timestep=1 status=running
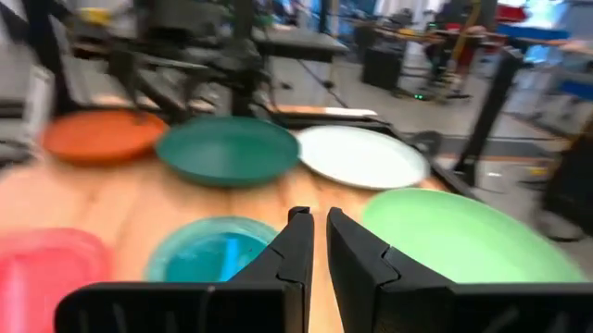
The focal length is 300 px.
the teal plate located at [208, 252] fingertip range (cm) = 28
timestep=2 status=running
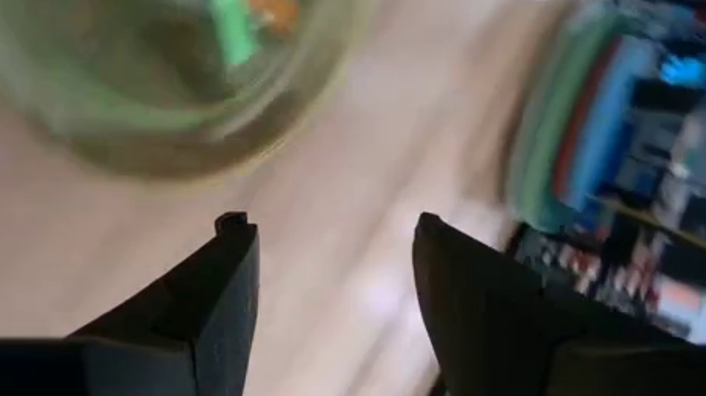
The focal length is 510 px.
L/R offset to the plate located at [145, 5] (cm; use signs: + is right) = -5
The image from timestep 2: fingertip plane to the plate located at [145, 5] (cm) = 6
